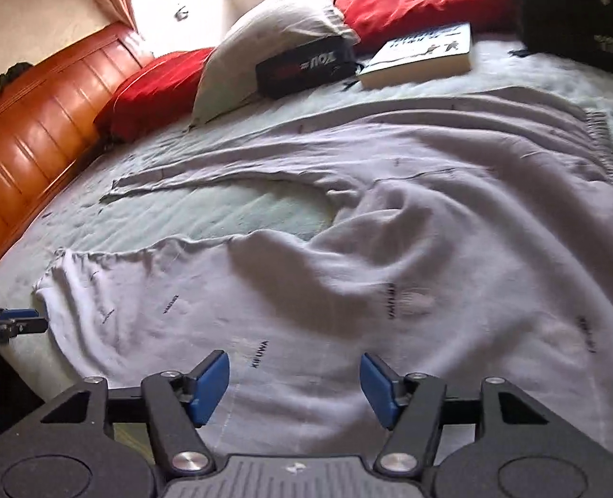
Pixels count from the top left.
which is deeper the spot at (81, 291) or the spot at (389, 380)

The spot at (81, 291)

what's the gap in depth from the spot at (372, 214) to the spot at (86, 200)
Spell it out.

Fifty-one centimetres

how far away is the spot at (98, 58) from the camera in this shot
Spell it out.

One hundred thirty-one centimetres

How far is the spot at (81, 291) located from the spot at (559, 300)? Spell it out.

Forty-eight centimetres

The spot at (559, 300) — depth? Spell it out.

Fifteen centimetres

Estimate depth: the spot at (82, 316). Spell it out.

Thirty-three centimetres

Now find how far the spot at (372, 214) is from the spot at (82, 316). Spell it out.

Thirty-three centimetres

